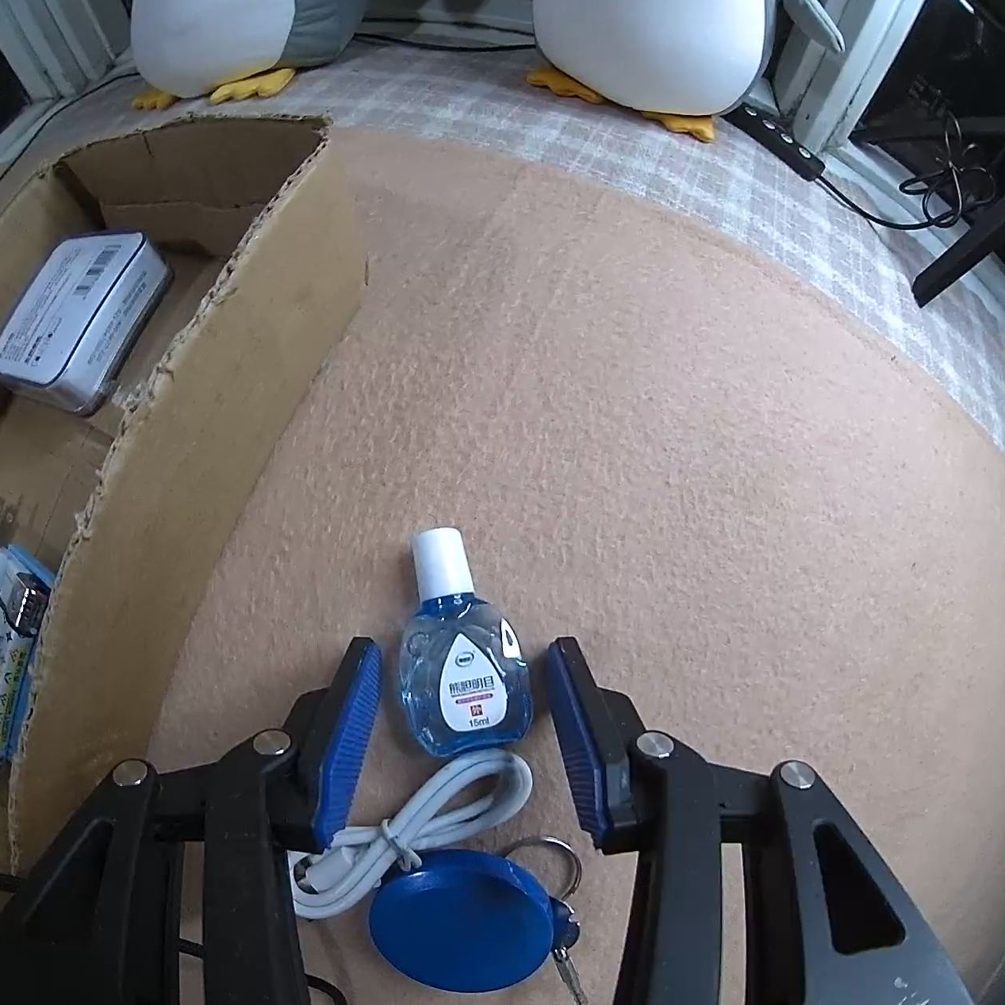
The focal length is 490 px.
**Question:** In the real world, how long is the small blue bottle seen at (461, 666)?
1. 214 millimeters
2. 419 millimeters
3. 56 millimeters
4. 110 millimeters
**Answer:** 3

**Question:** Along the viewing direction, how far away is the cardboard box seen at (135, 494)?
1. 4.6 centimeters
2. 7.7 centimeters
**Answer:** 2

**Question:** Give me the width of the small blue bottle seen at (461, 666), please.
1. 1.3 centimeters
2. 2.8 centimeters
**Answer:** 2

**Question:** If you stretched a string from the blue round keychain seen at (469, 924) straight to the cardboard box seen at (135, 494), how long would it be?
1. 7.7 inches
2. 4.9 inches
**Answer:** 2

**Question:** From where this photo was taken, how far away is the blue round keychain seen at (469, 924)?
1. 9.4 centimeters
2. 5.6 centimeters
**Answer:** 1

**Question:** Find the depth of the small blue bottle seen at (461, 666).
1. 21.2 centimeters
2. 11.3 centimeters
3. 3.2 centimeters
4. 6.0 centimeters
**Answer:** 2

